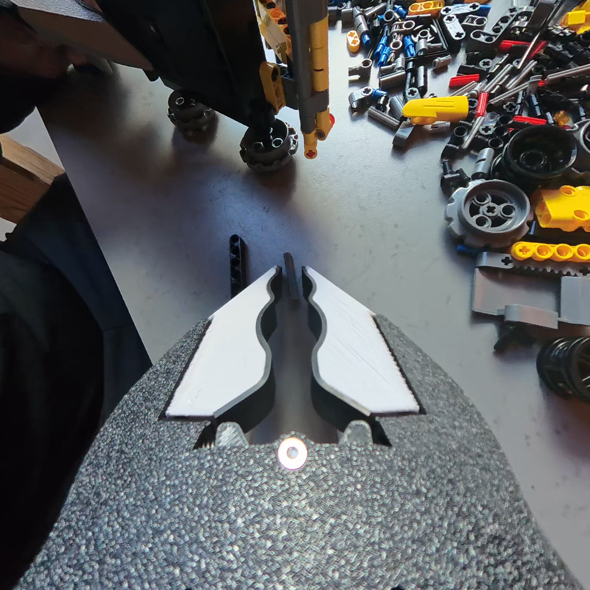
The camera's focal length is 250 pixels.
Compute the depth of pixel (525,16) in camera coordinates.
15.8 centimeters.
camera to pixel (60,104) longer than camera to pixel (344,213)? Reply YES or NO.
YES.
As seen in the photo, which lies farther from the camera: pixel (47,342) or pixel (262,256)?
Pixel (47,342).
